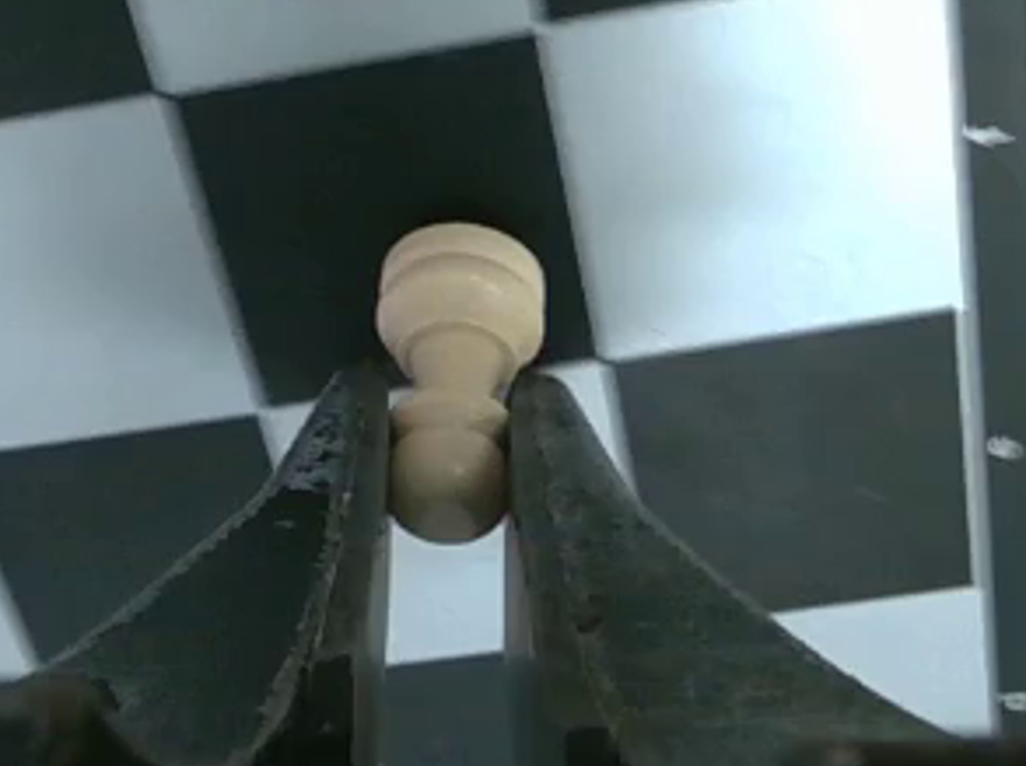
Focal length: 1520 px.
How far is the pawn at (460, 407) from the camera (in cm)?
14.0
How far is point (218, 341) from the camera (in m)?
0.153
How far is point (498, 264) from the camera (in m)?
0.139
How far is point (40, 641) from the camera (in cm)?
17.2
